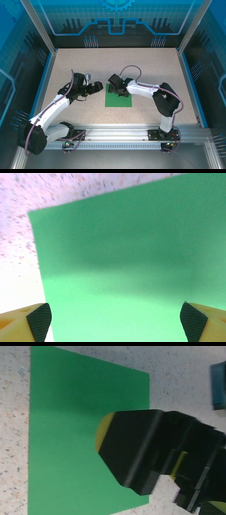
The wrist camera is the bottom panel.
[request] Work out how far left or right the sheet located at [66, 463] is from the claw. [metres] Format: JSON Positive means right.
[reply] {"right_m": -0.023}
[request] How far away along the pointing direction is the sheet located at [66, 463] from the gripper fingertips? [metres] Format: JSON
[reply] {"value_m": 0.143}
